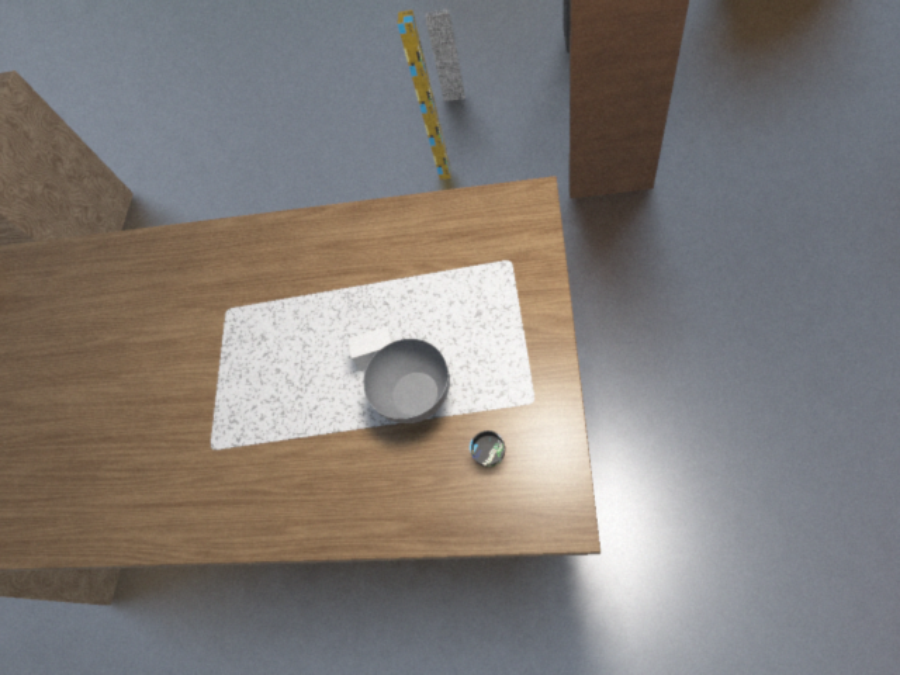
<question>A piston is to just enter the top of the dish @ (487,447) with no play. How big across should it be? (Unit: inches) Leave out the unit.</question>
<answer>2.4</answer>
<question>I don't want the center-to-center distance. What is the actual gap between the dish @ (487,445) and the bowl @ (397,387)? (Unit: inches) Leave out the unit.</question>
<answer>3.2</answer>
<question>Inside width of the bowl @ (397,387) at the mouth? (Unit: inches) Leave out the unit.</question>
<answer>6.3</answer>
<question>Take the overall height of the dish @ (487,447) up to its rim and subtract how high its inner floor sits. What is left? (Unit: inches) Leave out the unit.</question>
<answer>0.8</answer>
